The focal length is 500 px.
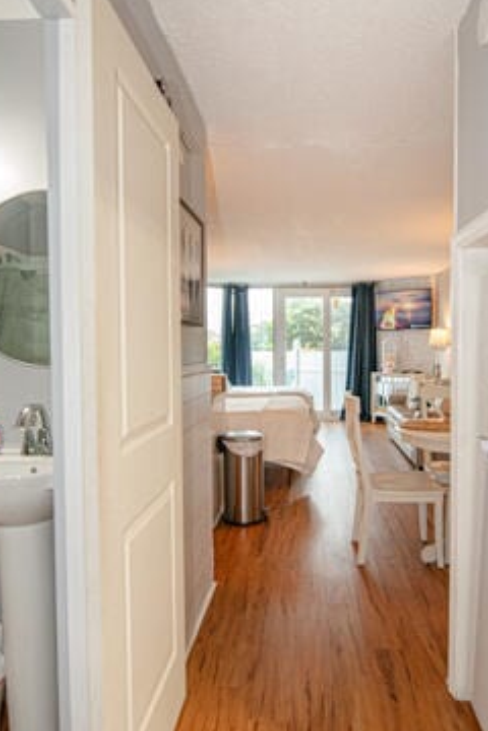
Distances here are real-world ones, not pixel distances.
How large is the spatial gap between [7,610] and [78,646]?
57cm

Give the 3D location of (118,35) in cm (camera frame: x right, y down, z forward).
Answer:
(-30, -79, 124)

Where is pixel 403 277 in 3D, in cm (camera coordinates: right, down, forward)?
(278, -151, 852)

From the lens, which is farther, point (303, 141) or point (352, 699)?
point (303, 141)

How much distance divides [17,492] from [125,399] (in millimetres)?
436

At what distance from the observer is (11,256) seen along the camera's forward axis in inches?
73.3

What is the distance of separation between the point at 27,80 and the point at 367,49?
1287 millimetres

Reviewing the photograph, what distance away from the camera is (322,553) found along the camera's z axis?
3.19 meters

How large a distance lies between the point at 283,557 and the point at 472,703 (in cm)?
152

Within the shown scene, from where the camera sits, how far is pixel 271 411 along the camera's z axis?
4627 millimetres

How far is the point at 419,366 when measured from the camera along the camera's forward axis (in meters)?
8.48

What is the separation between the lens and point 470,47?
67.4 inches

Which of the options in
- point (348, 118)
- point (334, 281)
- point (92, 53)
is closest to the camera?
point (92, 53)

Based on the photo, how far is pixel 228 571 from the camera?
117 inches

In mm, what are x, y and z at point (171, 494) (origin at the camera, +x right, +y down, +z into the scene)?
(-231, 427, 1681)

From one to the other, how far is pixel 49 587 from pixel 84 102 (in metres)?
1.36

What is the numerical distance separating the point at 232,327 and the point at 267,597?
6.87 metres

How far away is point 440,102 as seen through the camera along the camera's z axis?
2432mm

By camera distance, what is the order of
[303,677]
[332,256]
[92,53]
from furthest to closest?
[332,256] > [303,677] > [92,53]

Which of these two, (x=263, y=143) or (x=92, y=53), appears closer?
(x=92, y=53)

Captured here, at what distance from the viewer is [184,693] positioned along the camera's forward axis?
1.84m

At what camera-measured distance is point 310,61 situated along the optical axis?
2.11 meters

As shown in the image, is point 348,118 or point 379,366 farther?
point 379,366
